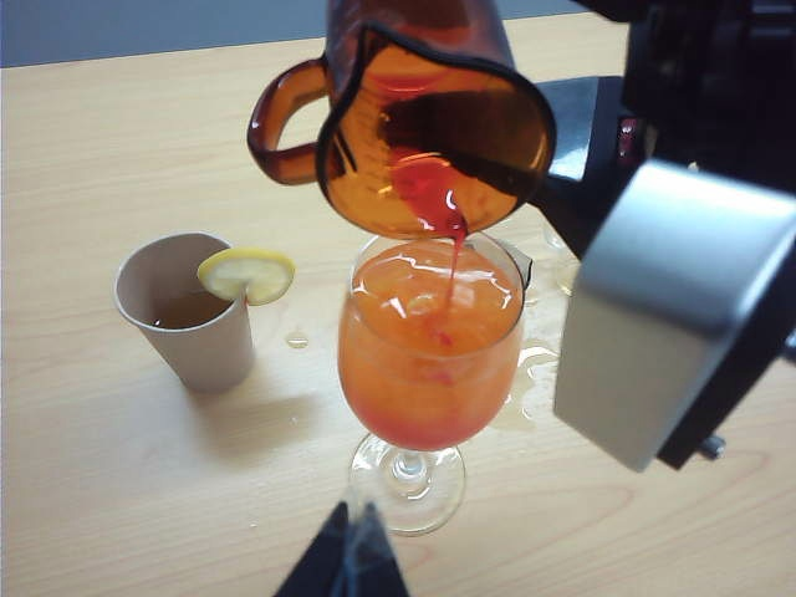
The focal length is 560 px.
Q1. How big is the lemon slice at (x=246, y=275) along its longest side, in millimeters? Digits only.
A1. 52

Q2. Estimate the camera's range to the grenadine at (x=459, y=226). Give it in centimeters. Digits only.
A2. 16.4

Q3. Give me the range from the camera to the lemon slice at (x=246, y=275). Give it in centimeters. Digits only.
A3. 32.6

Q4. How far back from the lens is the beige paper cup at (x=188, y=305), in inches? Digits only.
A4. 15.2

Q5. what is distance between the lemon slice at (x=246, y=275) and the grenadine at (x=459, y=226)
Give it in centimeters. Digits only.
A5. 19.5

